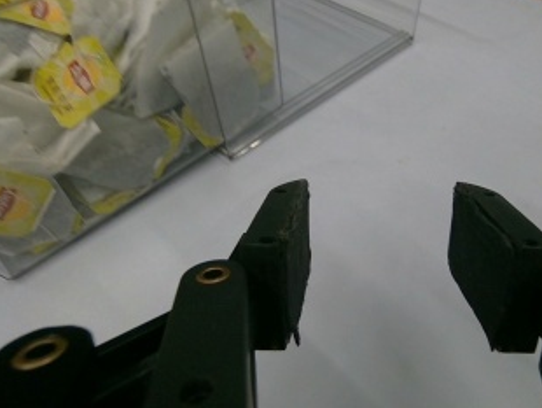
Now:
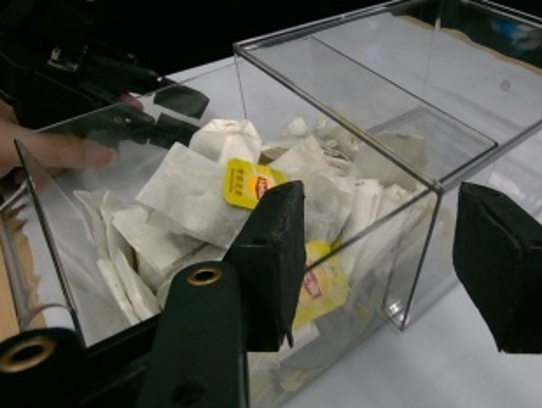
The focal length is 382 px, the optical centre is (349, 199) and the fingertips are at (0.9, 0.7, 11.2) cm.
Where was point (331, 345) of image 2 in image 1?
[138, 162]
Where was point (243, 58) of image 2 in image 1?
out of view
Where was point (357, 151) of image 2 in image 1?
out of view
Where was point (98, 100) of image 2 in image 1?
out of view
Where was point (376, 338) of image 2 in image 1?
[203, 168]
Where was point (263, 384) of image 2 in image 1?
[42, 184]
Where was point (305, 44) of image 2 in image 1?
out of view
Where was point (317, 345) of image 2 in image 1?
[118, 159]
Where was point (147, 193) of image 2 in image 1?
out of view
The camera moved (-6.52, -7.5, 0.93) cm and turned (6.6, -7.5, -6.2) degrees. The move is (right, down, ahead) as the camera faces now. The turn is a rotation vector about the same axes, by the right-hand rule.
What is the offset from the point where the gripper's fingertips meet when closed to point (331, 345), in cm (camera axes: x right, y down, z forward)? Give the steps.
In image 1: (138, 162)
Lens distortion: small
Without the rotation = (138, 162) rotated by (-6.6, 7.5, 6.2) degrees = (203, 189)
Shift in y = 189 − 345 = -156 px
Pixels from centre = 189 − 199 = -10 px
Depth = (focal length × move down − pixels from centre × move ahead) ÷ shift = (382 × (-7.5) − (-10) × 0.93) ÷ (-156) = (-2865 − (-9.3)) ÷ (-156) = -2855.7 ÷ (-156) = 18.3 cm
Right of the camera = (x − centre x) × depth ÷ focal length = (331 − 349) × 18.3 ÷ 382 = -0.9 cm
Down from the camera = (y − centre y) × depth ÷ focal length = (345 − 199) × 18.3 ÷ 382 = 7.0 cm
Offset = (right, down, depth) − fingertips = (-0.9, 7.0, 18.3) − (0.9, 0.7, 11.2) = (-1.8, 6.3, 7.1) cm
If I closed now, would that point be between the fingertips? no
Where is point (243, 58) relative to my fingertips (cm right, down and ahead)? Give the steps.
In image 1: out of view, so can't triangulate
Depth by eye ≈ 21.1 cm
Right of the camera = (x − centre x) × depth ÷ focal length = (243 − 349) × 21.1 ÷ 382 = -5.9 cm
Down from the camera = (y − centre y) × depth ÷ focal length = (58 − 199) × 21.1 ÷ 382 = -7.8 cm
Offset = (right, down, depth) − fingertips = (-5.9, -7.8, 21.1) − (0.9, 0.7, 11.2) = (-6.8, -8.5, 9.9) cm
If I closed now, would that point be between the fingertips? no
